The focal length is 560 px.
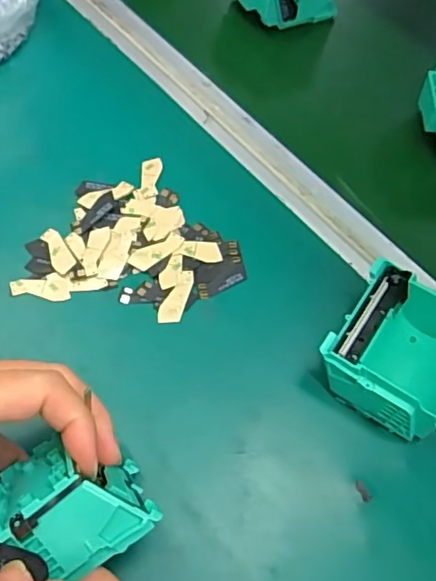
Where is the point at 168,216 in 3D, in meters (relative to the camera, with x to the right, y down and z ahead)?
(-0.034, -0.049, 0.373)

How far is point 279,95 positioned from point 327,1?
98mm

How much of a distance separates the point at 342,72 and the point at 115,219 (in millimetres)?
238

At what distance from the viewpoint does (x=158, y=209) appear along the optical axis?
1.231ft

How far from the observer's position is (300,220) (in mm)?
385

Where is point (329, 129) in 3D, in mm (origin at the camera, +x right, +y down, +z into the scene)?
(84, -121, 439)

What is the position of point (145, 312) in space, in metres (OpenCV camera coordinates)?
(-0.045, 0.014, 0.340)

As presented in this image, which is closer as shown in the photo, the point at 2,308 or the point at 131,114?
the point at 2,308

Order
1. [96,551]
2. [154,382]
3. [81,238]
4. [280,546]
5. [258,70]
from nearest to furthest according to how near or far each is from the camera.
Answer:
1. [96,551]
2. [280,546]
3. [154,382]
4. [81,238]
5. [258,70]

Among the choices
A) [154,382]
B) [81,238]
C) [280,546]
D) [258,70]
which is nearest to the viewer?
[280,546]

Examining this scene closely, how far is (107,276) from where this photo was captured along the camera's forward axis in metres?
0.347

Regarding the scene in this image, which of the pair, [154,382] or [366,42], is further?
[366,42]

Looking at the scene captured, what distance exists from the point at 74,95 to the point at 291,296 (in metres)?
0.230

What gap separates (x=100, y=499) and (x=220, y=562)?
3.58 inches

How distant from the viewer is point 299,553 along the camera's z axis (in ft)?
0.915

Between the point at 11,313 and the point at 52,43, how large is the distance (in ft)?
0.803

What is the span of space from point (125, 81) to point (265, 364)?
253 mm

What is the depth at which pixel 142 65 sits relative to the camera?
17.78 inches

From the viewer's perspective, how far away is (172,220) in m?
0.372

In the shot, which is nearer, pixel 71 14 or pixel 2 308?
pixel 2 308

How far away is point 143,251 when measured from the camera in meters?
0.356

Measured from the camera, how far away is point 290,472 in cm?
30.0

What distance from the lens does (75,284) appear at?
1.126 ft
